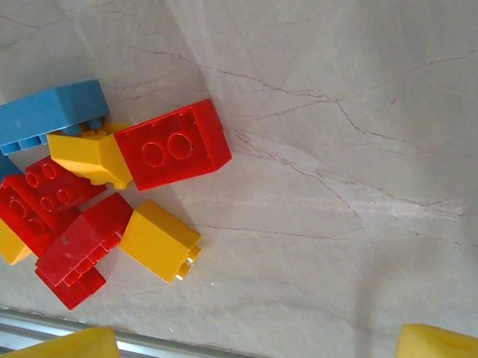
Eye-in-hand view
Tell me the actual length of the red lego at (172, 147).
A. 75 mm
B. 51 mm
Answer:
B. 51 mm
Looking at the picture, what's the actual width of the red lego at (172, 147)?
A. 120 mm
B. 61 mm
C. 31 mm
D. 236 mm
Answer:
C. 31 mm
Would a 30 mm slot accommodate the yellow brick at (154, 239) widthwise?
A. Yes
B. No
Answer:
B. No
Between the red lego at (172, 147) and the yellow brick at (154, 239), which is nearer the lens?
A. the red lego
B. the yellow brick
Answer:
A. the red lego
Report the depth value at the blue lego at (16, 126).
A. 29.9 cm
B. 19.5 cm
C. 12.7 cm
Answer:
B. 19.5 cm
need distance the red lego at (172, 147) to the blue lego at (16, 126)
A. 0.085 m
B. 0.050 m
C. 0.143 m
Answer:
A. 0.085 m
